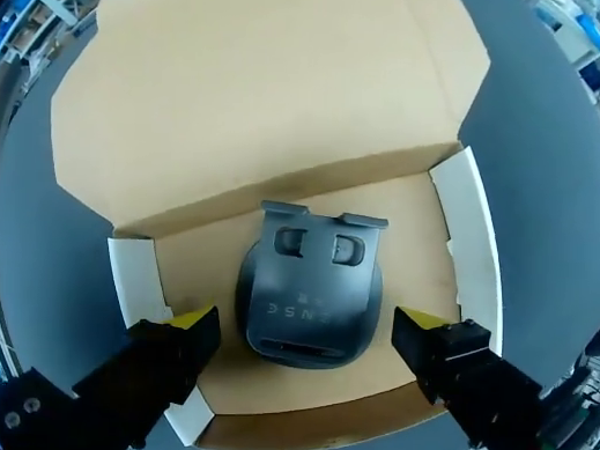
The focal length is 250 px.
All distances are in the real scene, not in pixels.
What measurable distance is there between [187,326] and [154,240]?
0.095 m

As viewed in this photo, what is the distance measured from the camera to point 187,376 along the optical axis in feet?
0.221

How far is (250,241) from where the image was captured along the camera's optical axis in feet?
0.482

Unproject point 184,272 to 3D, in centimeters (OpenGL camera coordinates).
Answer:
(-7.7, -3.1, -14.8)

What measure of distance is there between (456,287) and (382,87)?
0.148 meters

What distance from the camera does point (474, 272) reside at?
0.118 m

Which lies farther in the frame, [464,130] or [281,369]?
[281,369]

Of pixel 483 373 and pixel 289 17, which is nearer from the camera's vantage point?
pixel 483 373

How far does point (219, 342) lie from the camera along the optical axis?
0.111 metres

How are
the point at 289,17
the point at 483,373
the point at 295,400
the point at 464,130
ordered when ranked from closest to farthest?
the point at 483,373 < the point at 464,130 < the point at 295,400 < the point at 289,17

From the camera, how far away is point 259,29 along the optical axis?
157 mm

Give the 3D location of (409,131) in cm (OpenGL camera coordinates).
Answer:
(7.4, 6.3, -14.4)

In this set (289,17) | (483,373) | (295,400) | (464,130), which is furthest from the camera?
(289,17)

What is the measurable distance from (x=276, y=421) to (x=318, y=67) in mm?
250

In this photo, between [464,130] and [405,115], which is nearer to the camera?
[464,130]

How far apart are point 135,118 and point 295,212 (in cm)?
16.7

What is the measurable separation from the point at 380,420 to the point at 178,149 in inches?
8.67

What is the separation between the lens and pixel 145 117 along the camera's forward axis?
157mm

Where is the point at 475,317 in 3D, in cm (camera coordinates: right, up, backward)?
(11.2, -5.9, -11.8)

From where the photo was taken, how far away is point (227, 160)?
15.0 cm

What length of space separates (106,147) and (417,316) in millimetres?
256

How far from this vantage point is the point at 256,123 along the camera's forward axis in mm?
150

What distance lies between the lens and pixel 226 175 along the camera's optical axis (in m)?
0.149
